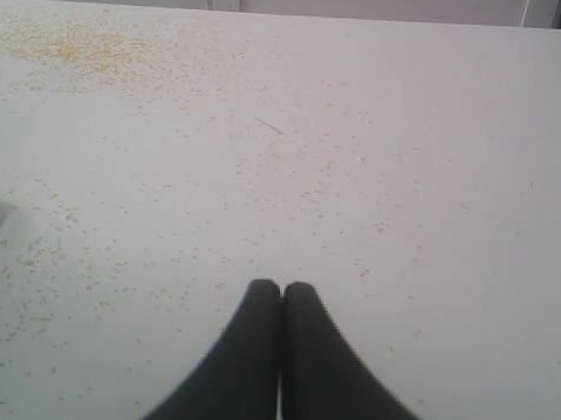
Distance (the surface at x=173, y=310, the surface at x=216, y=214) = 84 mm.
line length the surface at x=95, y=97 to the surface at x=239, y=71 = 137 mm.
more distant of the surface at x=173, y=310 / the surface at x=216, y=214 = The surface at x=216, y=214.
the surface at x=317, y=180 depth estimate = 420 mm.
camera-to-surface at x=239, y=71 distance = 559 mm.
dist the surface at x=11, y=157 to the surface at x=317, y=180 = 239 mm.
the surface at x=301, y=352 camera depth = 91 mm.
